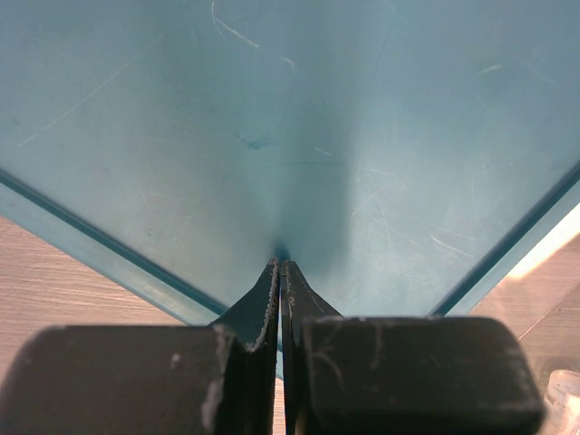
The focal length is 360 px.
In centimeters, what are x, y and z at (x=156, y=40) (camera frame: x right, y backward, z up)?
(-4.8, -12.7, 6.5)

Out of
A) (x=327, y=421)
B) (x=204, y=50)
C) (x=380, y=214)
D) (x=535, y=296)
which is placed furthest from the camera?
(x=535, y=296)

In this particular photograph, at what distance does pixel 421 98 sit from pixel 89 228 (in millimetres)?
145

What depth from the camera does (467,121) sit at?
13.6 cm

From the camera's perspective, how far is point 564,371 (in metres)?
0.360

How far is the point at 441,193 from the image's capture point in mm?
146

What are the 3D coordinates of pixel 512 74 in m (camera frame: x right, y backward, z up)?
(0.082, -0.131, 0.054)

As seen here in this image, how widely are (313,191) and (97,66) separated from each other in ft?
0.306

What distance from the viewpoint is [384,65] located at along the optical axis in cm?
13.0

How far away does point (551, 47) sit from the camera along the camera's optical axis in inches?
5.03

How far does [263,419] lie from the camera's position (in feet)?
0.221

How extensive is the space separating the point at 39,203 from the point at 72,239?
0.019 m

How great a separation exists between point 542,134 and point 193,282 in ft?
0.512

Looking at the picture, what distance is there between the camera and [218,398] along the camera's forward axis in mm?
34

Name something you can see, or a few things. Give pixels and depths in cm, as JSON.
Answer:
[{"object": "teal box", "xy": [290, 136], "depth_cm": 13.8}]

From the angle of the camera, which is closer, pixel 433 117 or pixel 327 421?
pixel 327 421

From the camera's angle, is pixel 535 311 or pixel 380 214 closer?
pixel 380 214

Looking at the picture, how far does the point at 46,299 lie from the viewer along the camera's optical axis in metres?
0.339
